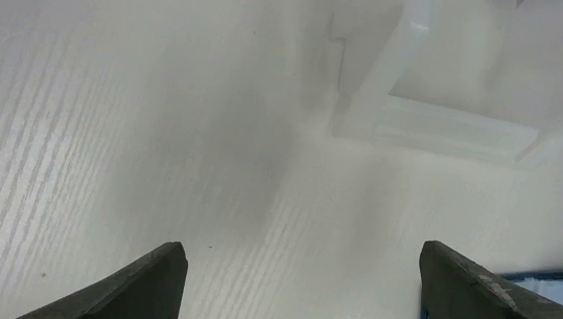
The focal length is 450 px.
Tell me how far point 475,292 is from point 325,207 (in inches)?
5.67

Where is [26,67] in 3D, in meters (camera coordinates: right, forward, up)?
(-0.106, 0.197, 0.038)

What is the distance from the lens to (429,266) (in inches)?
5.21

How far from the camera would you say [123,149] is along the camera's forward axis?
0.209 m

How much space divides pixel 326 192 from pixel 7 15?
161mm

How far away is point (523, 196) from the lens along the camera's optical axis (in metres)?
0.277

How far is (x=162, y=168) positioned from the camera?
0.214 m

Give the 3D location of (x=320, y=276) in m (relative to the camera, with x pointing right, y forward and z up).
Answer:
(0.021, 0.239, -0.063)

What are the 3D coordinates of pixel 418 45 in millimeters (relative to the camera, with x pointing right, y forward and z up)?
(76, 250, 63)

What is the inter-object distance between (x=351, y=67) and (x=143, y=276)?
0.540 feet

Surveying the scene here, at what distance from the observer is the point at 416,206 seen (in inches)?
10.01

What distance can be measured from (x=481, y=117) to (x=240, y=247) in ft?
0.526

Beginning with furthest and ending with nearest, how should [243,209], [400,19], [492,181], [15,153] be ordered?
1. [492,181]
2. [400,19]
3. [243,209]
4. [15,153]

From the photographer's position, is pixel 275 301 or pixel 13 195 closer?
pixel 13 195

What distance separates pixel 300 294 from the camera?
0.776 ft

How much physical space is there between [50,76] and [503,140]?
0.807 ft

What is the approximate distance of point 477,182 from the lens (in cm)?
26.6

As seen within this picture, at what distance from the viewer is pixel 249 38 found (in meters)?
0.223

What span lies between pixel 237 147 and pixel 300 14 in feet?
0.241

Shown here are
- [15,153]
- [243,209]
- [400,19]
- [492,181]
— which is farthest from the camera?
[492,181]

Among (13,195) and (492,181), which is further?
(492,181)

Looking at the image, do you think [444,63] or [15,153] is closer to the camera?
[15,153]

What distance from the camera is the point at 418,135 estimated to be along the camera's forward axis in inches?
9.94
